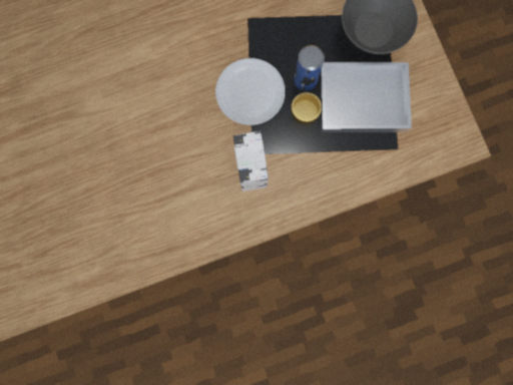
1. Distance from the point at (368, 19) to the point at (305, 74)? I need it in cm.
24.7
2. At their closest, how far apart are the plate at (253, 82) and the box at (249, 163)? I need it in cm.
4.6
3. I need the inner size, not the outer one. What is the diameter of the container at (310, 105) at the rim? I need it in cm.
5.9
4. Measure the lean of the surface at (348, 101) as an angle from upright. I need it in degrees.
90
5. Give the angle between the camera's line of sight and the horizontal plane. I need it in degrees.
82
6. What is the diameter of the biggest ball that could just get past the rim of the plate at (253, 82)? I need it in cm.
15.2
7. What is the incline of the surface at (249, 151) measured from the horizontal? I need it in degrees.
0
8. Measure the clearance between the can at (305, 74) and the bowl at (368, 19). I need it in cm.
8.8
